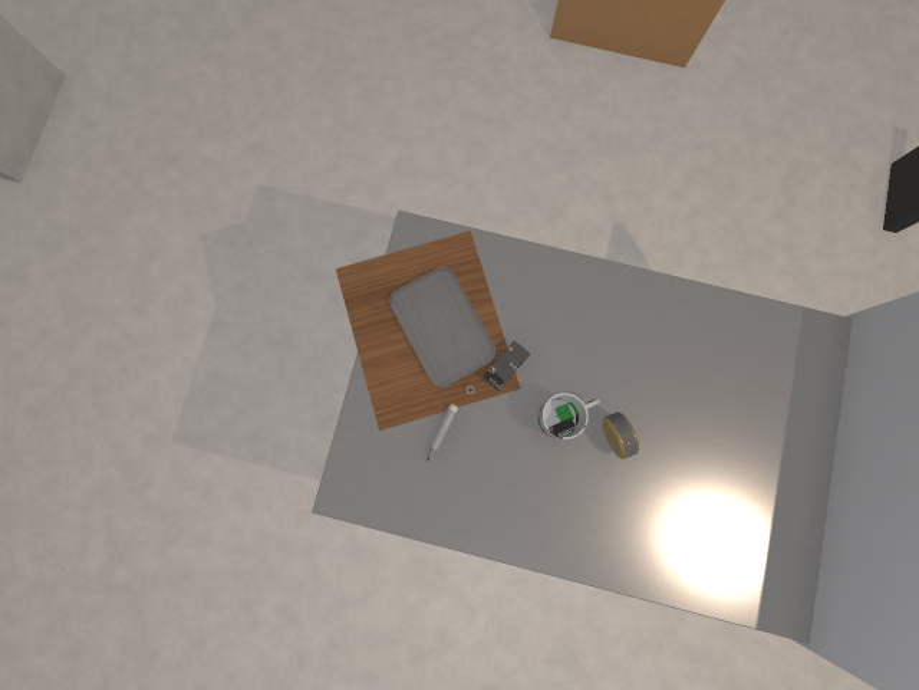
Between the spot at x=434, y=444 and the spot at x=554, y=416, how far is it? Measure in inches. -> 10 inches.
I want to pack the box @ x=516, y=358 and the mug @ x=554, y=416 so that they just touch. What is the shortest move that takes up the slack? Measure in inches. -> 3 inches.
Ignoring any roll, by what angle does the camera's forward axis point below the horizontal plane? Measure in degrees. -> 80 degrees.
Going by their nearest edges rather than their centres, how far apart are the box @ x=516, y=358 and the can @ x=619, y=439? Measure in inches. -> 7 inches.
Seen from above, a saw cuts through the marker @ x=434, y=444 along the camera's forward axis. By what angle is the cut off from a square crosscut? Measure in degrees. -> 64 degrees.
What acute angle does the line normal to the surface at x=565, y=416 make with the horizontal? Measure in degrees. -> 89 degrees.
